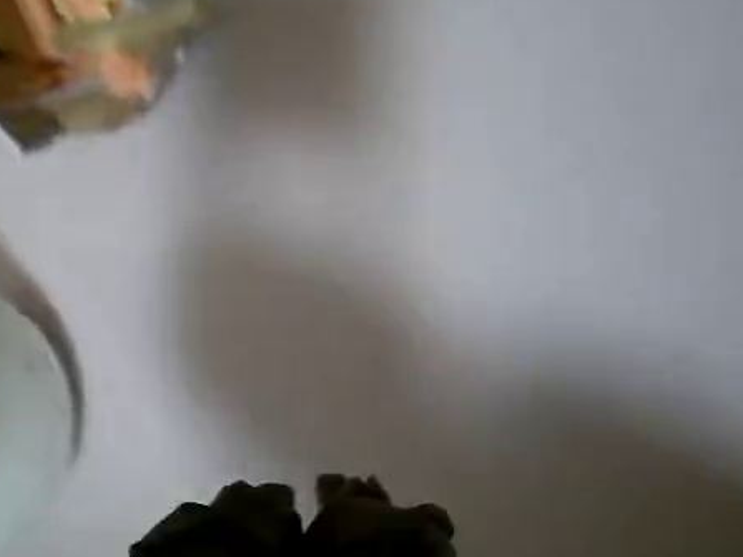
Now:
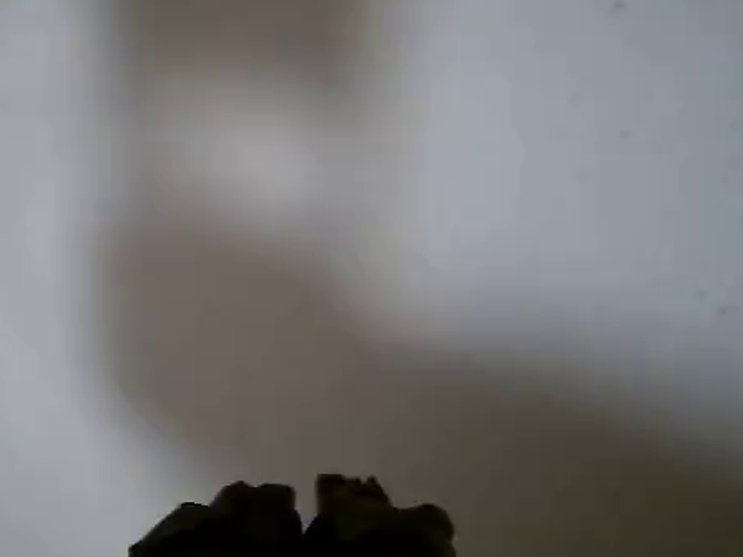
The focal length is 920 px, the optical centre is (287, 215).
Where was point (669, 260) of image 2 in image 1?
[705, 321]
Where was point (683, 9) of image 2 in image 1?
[712, 127]
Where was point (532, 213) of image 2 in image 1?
[603, 290]
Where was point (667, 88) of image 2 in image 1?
[701, 189]
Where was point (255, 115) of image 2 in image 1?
[388, 218]
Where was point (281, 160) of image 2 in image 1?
[409, 254]
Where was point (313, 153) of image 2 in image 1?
[434, 248]
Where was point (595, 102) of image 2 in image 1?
[648, 202]
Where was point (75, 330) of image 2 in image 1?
[227, 398]
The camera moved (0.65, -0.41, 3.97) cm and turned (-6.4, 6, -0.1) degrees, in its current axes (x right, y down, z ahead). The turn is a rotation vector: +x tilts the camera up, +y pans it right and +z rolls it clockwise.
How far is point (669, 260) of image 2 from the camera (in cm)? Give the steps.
In image 1: (705, 321)
Lens distortion: too large to triangulate
Depth ≈ 12.0 cm
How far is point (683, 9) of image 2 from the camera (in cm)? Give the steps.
In image 1: (712, 127)
Lens distortion: too large to triangulate
Depth ≈ 10.8 cm
